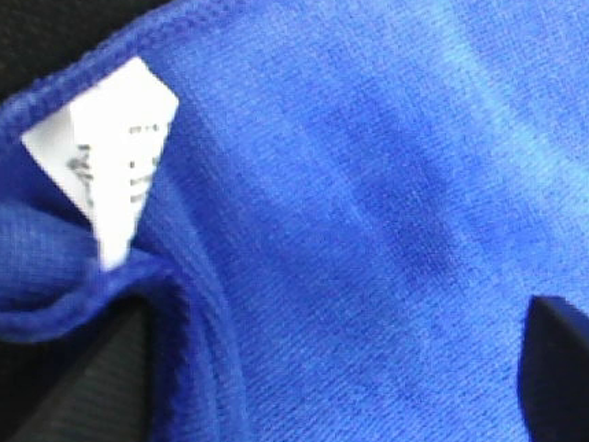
Compare the depth of the spot at pixel [400, 334] and the white tag at [107, 164]. Which is farther?

That would be the spot at pixel [400, 334].

Could you check which is nearer to the camera, the spot at pixel [446, 413] or the spot at pixel [559, 408]?

I'd say the spot at pixel [559, 408].

What distance is the spot at pixel [283, 120] from the camera at?

Close to 12.9 centimetres.

dist the spot at pixel [446, 413] to the white tag at [107, 164]?

8.6 centimetres

